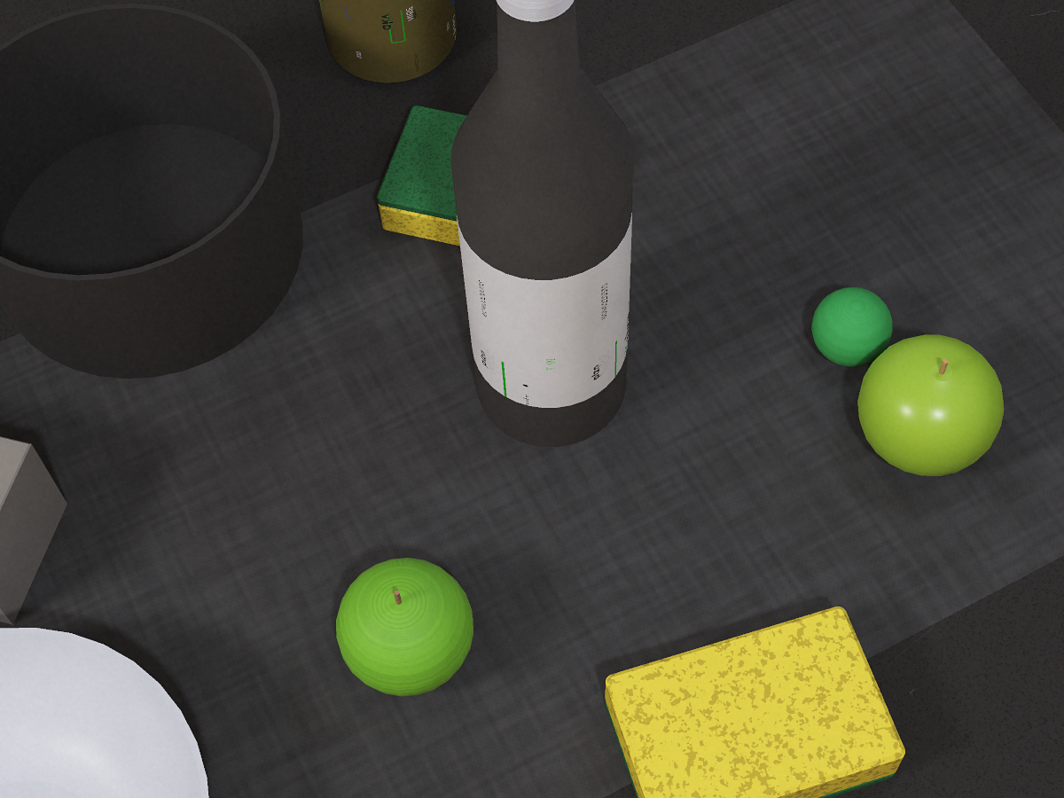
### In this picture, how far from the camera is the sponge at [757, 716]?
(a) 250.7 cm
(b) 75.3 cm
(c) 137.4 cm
b

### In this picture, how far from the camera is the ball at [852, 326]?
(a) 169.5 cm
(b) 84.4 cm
b

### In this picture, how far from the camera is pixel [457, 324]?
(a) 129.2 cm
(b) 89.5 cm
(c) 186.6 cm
b

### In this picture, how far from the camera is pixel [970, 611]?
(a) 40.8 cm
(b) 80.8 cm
b

